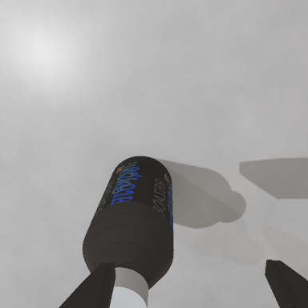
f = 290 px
- does the spot at pixel (224, 220) sit closer to the lens than the bottle at (133, 229) does
- no
- Tell me the distance between the spot at pixel (290, 196) and the bottle at (133, 229). Roughly is fine. Reply in plain English.
- Approximately 18 cm.
- Say which is nearer to the lens: the spot at pixel (239, 210) or the spot at pixel (170, 77). Reply in plain English.
- I'd say the spot at pixel (170, 77).
- Which of these two is further from the camera: the spot at pixel (159, 114), the spot at pixel (108, 196)? Reply in plain English.
- My answer is the spot at pixel (159, 114).
- please estimate depth for the spot at pixel (294, 116)
Roughly is fine. Reply in plain English.
- Its depth is about 25 cm.
- For this image, determine the depth of the spot at pixel (290, 196). Roughly is fine. Reply in plain English.
- 28 cm or so.
